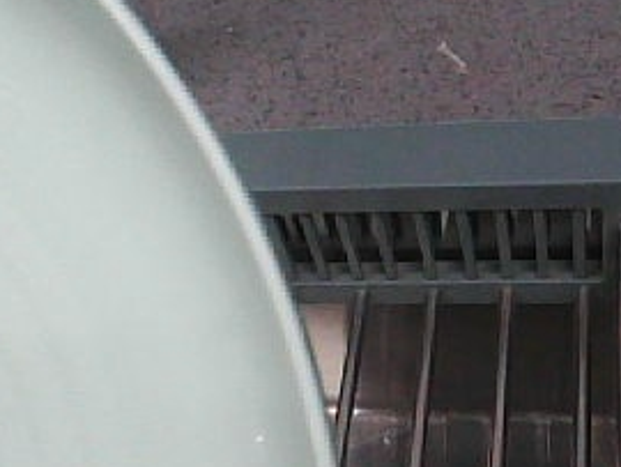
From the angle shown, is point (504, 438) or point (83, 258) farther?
point (504, 438)

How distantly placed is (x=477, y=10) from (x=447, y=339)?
0.518ft

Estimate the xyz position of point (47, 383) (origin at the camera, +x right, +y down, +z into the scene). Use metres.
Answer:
(-0.035, 0.020, 0.151)

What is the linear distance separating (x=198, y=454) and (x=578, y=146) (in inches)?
14.20

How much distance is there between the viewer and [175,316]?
145mm

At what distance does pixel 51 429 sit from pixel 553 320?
384 mm

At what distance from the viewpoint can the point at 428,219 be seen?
50.5 centimetres

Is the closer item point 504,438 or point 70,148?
point 70,148

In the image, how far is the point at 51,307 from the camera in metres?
0.150

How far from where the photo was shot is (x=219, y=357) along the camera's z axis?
14.3cm

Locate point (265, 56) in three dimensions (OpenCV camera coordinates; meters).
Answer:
(-0.021, -0.086, 0.562)

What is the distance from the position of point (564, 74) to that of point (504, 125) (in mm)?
41

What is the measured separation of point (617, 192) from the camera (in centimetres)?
46.4

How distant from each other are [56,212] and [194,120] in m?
0.025

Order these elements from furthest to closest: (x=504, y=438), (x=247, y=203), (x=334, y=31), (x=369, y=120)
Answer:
(x=334, y=31) → (x=369, y=120) → (x=504, y=438) → (x=247, y=203)

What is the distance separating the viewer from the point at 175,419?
14.5 centimetres

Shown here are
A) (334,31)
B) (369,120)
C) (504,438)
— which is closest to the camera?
(504,438)

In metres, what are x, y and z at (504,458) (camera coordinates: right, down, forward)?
(0.082, 0.095, 0.472)

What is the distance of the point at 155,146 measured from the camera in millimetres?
145

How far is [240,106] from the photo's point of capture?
54.4 centimetres

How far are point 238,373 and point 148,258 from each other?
0.019 meters

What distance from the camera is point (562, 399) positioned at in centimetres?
47.9

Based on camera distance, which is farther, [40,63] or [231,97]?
[231,97]
